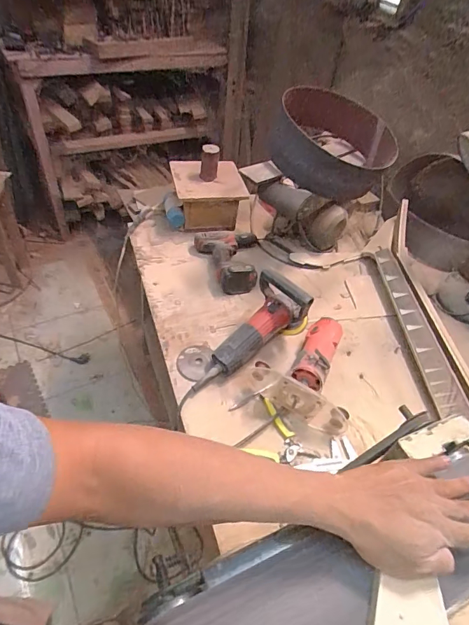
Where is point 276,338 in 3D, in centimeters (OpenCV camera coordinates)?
(9.9, 6.0, 92.9)

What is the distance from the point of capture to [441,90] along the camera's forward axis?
1.16 meters

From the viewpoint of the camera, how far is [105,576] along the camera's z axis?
3.788 feet

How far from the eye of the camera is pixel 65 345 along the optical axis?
1.65 metres

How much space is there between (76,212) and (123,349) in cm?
88.5

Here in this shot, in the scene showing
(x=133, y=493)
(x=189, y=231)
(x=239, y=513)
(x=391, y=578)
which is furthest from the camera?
(x=189, y=231)

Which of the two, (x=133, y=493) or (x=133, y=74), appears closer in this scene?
(x=133, y=493)

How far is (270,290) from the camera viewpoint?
0.86 m

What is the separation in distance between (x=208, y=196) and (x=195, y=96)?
3.750 feet

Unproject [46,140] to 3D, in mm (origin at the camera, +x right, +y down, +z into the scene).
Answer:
(-869, -798, 1766)

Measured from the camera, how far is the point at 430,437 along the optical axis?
491 mm

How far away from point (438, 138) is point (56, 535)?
1.67 metres

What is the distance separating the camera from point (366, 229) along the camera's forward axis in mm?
1273

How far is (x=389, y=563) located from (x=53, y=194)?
6.974ft

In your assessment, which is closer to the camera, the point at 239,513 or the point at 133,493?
the point at 133,493

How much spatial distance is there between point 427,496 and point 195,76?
1.92 m

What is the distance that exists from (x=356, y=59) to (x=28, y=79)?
129.5 cm

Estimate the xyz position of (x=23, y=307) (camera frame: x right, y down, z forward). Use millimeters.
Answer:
(-956, -26, 1754)

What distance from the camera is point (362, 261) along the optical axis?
3.709 ft

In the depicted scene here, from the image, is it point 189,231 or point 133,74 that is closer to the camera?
point 189,231

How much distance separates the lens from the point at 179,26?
5.203 ft

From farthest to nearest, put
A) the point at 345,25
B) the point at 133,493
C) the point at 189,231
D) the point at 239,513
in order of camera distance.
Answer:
the point at 345,25
the point at 189,231
the point at 239,513
the point at 133,493

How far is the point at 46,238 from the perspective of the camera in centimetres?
212.3
